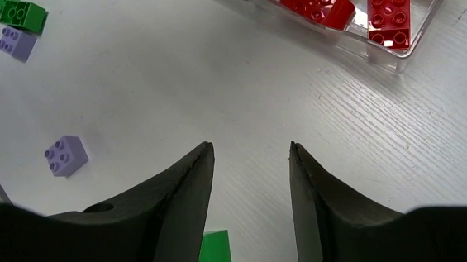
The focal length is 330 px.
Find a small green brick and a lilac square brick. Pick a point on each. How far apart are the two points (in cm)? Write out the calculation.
Small green brick: at (22, 15), depth ≈ 39.9 cm
Lilac square brick: at (67, 155), depth ≈ 33.2 cm
Difference in the image plane ≈ 19.3 cm
Depth difference = 39.9 - 33.2 = 6.7 cm
Distance = √(difference in the image plane² + depth difference²) = √(19.3² + 6.7²) = 20.4 cm
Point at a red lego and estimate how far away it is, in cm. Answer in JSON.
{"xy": [320, 4], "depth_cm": 26.3}
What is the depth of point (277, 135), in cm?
28.8
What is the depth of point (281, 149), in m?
0.285
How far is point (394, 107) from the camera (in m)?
0.262
